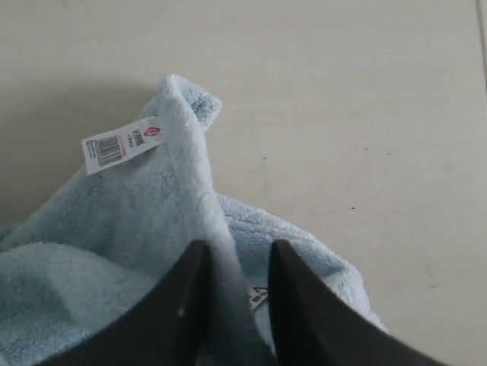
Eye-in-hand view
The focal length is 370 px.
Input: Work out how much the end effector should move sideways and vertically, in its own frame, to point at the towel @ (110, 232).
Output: left: 3.4 inches; down: 2.1 inches
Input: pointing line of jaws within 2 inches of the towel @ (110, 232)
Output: no
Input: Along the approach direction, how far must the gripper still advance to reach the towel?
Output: 4.5 inches
